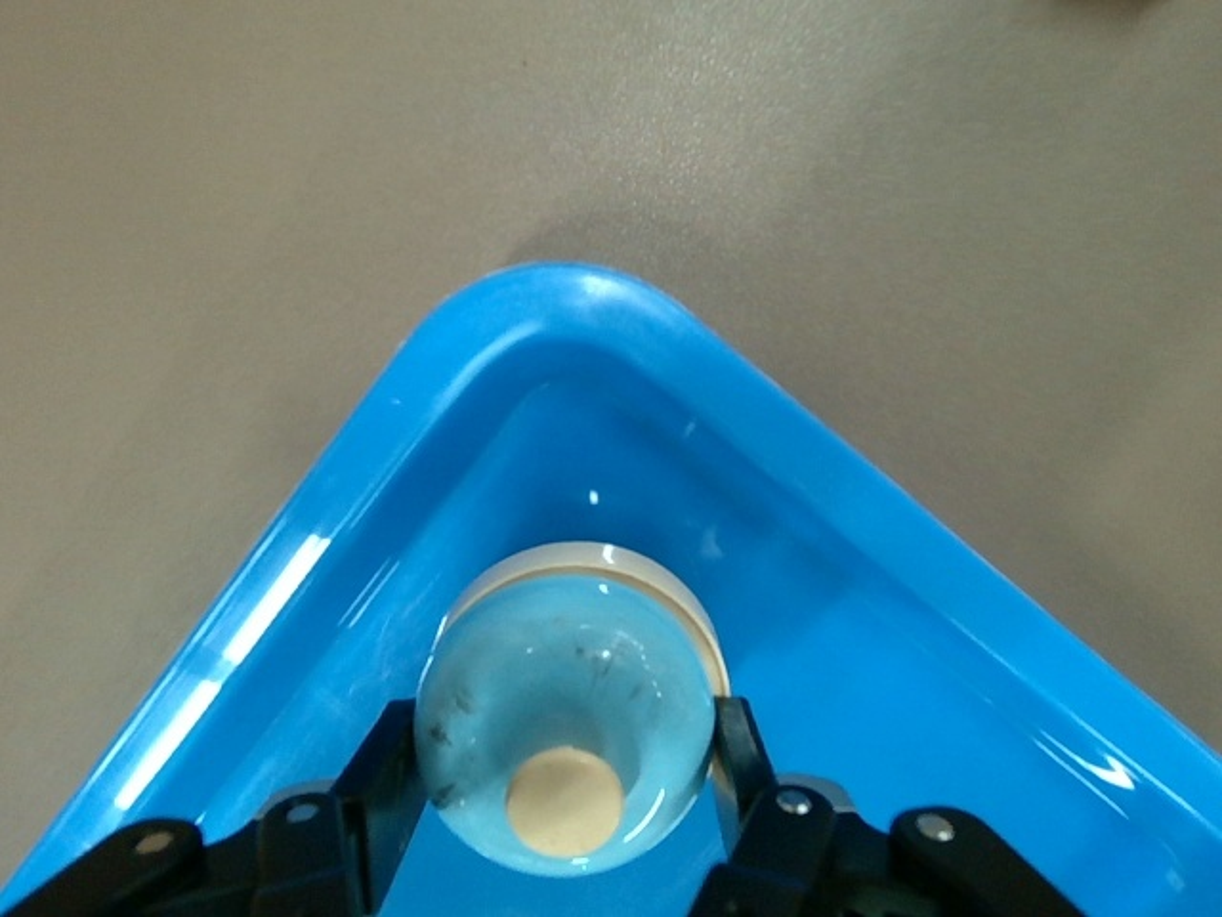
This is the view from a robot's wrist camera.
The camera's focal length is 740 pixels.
What width must the gripper clear to close on the bell in centimetres? Just the number.
Answer: 5.4
what depth is the bell at
Answer in centimetres. Just the number.
Answer: 12.1
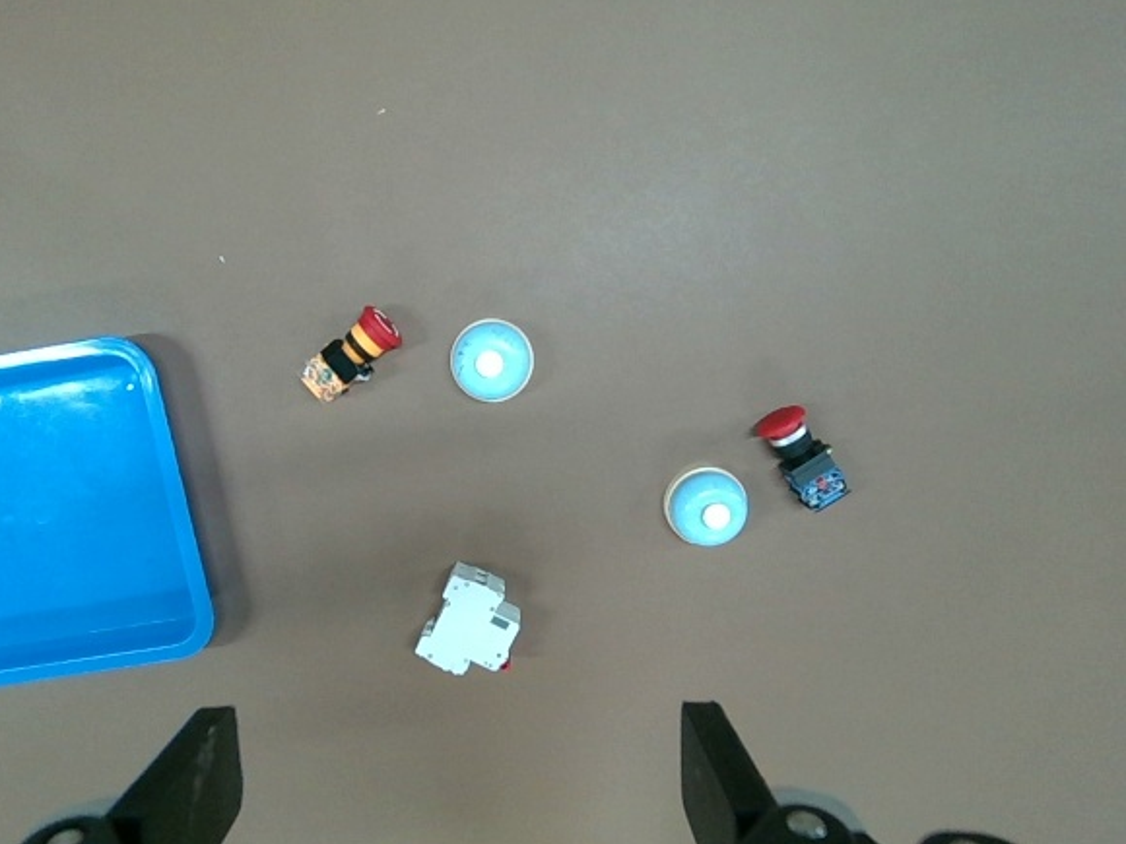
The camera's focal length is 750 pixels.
What width must the gripper clear to close on the white breaker in centimetres? Just the number.
Answer: 6.6
what depth is the blue tray at
Answer in centimetres. Just the number.
Answer: 58.8
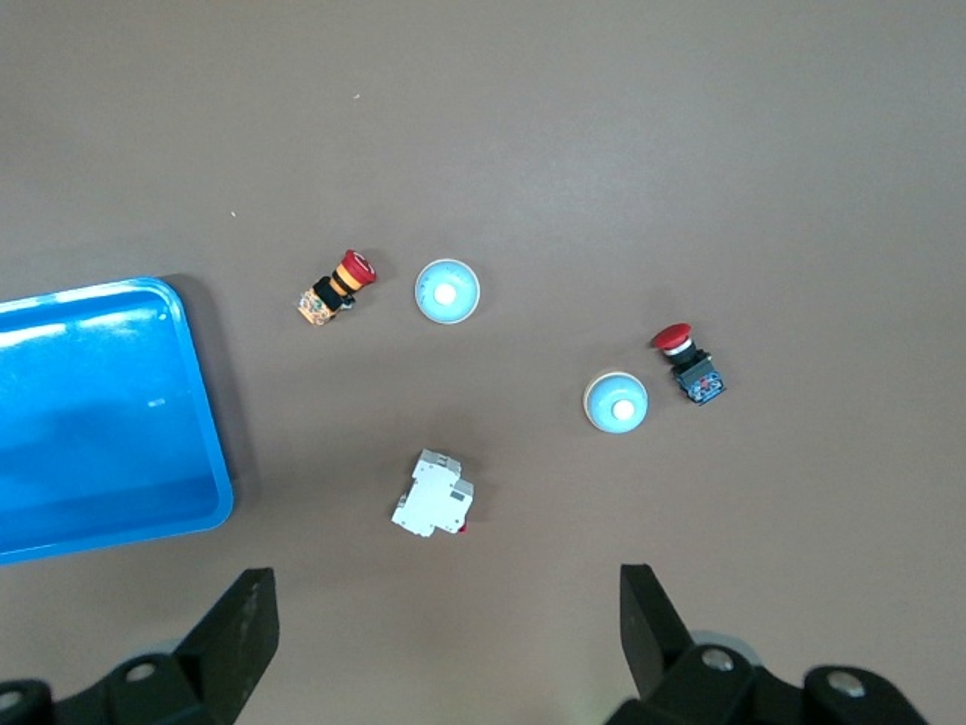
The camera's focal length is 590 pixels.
What width must the gripper clear to close on the breaker in centimetres? Just the number.
Answer: 6.3
what depth is the breaker at
Answer in centimetres. Just the number.
Answer: 59.1
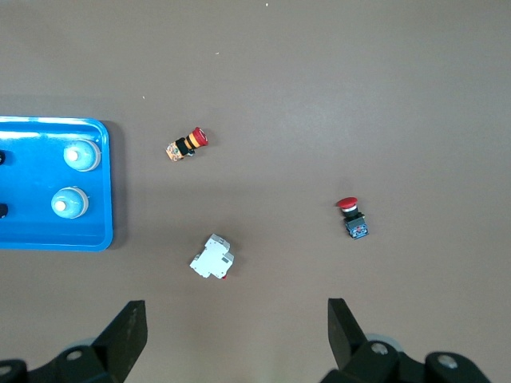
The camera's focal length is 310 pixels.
what depth is the bells at
Answer in centimetres. Just the number.
Answer: 59.6
